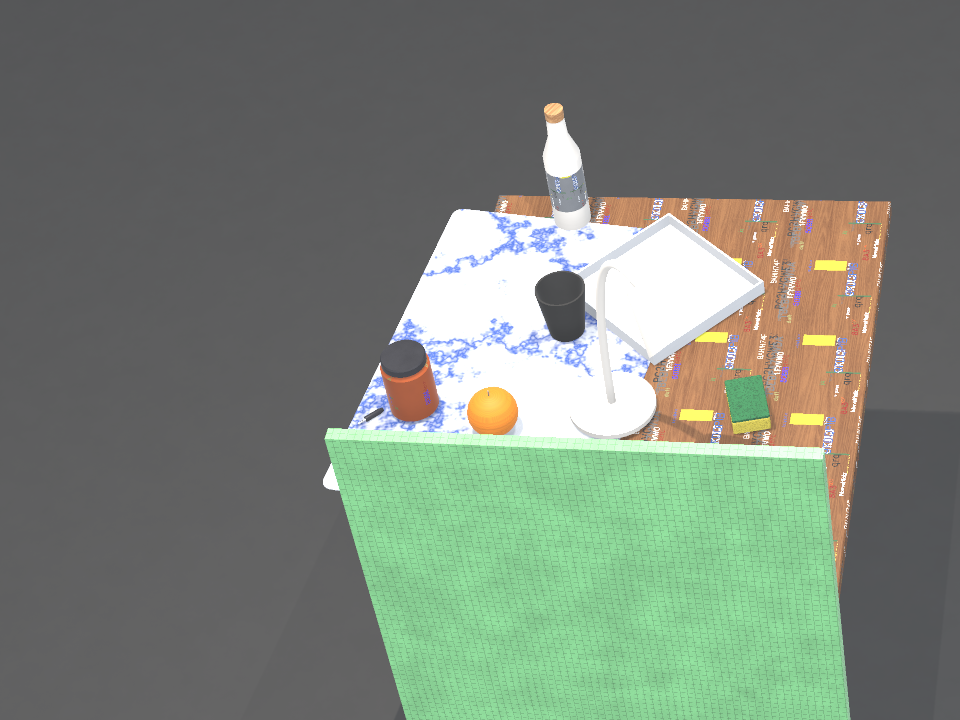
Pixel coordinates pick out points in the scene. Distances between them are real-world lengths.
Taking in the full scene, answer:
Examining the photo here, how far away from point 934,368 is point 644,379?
101.8cm

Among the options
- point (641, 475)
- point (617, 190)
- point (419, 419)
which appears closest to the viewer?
point (641, 475)

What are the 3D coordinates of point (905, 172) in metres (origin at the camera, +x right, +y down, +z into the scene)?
(0.842, -0.371, 5.161)

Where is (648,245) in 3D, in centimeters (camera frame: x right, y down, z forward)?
(26.9, -18.3, 416.3)

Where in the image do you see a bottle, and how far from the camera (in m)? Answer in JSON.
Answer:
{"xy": [564, 173], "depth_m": 4.136}

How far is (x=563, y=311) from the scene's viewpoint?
398.2cm

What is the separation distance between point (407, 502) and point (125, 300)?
185.1 centimetres

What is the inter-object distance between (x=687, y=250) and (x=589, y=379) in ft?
1.06

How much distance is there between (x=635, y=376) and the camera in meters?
3.94

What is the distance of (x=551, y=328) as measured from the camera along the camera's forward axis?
4.03 metres

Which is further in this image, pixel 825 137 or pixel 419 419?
pixel 825 137

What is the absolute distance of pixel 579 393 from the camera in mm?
3933

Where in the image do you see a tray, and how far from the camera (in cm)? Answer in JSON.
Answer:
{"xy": [676, 269], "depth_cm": 411.3}

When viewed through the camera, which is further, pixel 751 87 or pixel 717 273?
pixel 751 87

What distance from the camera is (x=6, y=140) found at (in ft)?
18.68

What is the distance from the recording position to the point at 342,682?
14.670 feet

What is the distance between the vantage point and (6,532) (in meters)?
4.85

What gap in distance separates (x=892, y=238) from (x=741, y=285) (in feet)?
3.45

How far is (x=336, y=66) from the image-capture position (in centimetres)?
569.4
